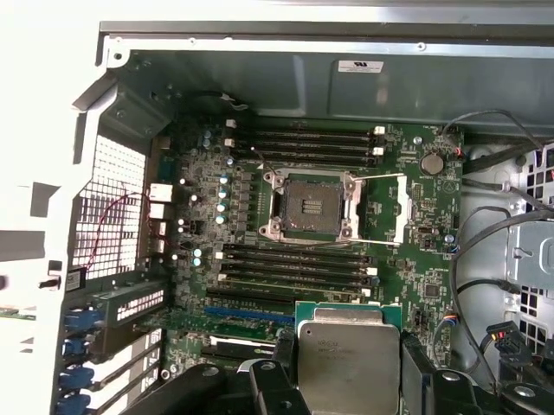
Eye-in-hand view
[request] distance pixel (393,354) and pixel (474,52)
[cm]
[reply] It comes to 17.2 centimeters.
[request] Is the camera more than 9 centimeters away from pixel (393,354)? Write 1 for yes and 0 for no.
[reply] 1
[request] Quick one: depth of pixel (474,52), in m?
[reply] Roughly 0.194 meters from the viewpoint.
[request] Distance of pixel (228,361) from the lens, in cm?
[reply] I'd estimate 34.0 centimeters.
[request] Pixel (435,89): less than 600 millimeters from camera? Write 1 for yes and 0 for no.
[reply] 1
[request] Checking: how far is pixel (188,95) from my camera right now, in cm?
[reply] About 32.3 centimeters from the camera.
